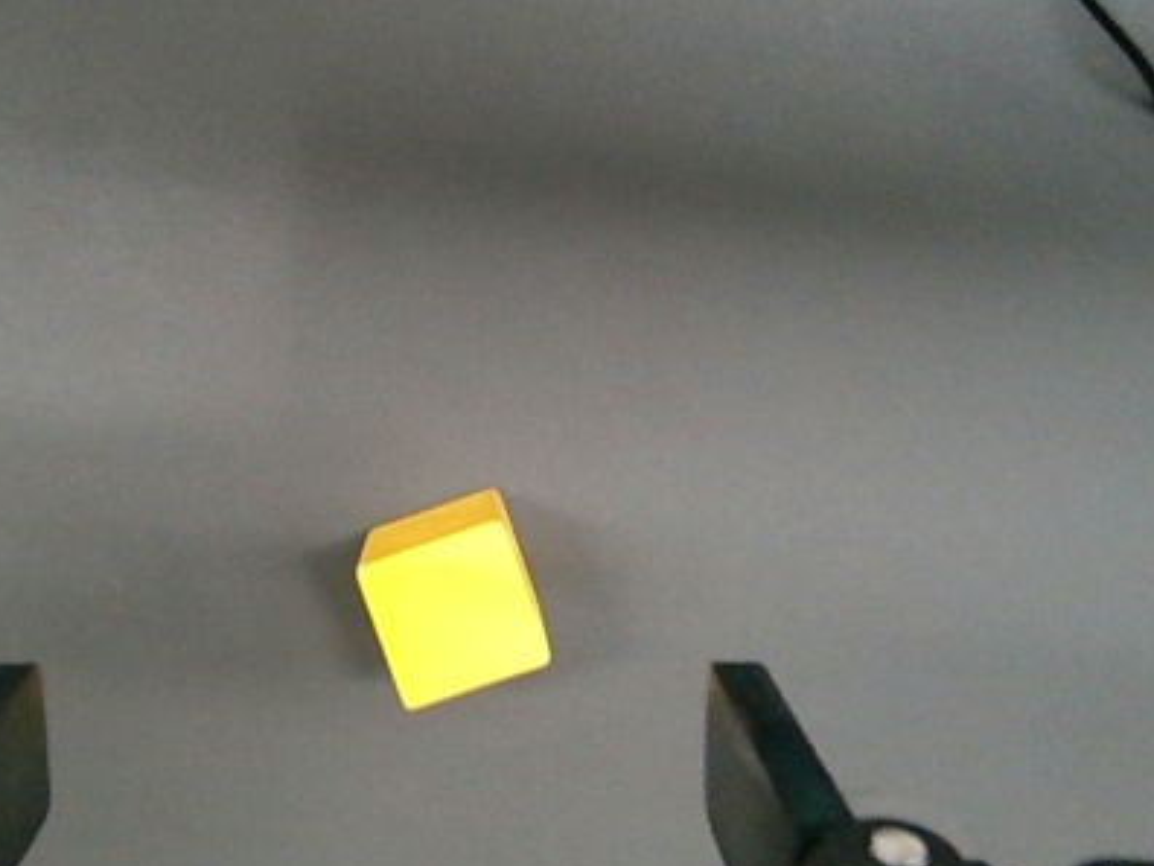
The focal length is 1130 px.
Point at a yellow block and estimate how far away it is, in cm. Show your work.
Position in the image: (441, 575)
Endpoints: (422, 514), (479, 685)
Size in pixels = √((479 − 422)² + (685 − 514)²) = 180 px
Physical size ≈ 5.9 cm
Distance from the camera = focal length × physical size / size in pixels = 1130 × 5.9 / 180 = 37.0 cm
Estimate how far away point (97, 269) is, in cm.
40.7
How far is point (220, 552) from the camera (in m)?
0.411
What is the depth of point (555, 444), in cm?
40.6
